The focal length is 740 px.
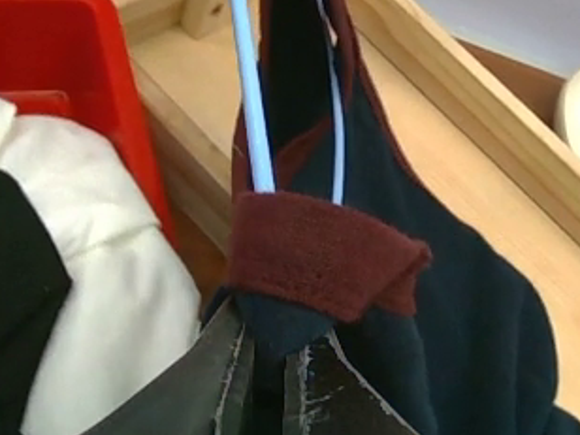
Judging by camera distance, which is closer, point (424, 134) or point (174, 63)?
point (174, 63)

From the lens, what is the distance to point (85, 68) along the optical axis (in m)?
0.41

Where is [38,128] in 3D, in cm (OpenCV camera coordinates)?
(-11.8, -4.2, 34.7)

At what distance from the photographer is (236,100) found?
1.623 ft

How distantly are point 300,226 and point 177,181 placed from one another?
0.32 m

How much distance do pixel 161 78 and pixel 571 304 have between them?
0.32 m

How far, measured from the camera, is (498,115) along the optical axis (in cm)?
52.9

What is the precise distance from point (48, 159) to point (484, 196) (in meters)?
0.32

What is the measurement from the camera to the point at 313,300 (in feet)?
0.39

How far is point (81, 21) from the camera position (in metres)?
0.40

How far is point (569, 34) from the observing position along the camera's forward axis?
65.5cm

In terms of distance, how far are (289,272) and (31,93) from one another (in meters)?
0.36

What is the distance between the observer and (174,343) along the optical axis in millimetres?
298

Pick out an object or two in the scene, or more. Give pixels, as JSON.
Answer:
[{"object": "thin light-blue hanger", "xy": [243, 55]}]

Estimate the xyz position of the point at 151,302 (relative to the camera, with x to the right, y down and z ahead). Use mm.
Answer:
(-56, 34, 301)

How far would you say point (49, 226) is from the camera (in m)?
0.30

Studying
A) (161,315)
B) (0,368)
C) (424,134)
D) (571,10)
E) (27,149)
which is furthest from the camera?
(571,10)

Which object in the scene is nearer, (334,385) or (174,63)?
(334,385)
